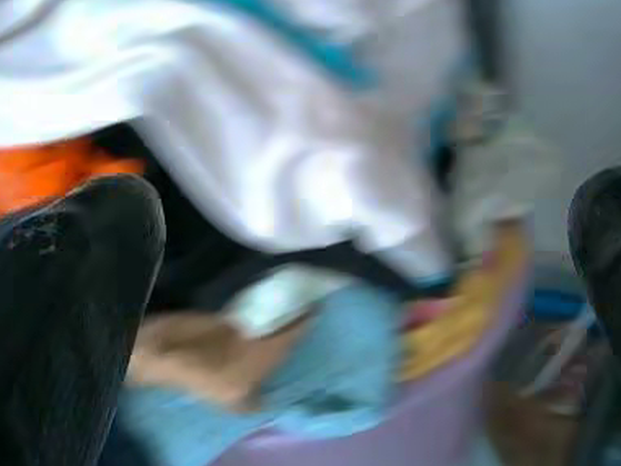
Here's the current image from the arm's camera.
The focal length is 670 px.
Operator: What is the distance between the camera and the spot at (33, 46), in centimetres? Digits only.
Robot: 31.3
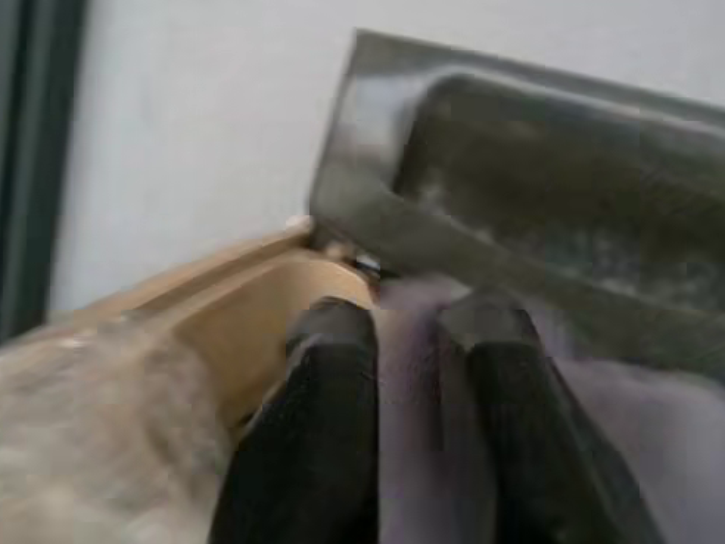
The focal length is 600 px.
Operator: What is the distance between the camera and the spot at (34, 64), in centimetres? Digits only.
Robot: 59.4
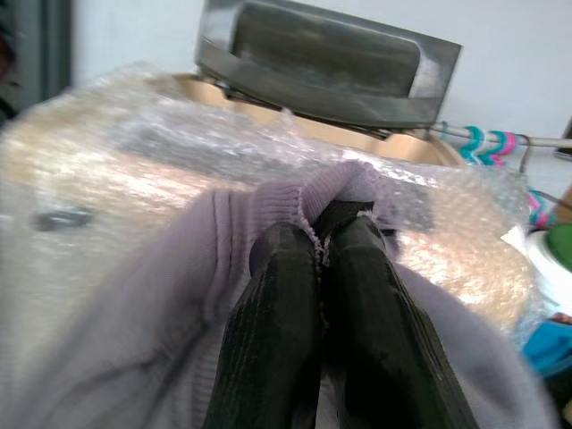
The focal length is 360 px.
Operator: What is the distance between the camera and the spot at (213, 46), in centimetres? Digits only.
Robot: 57.2
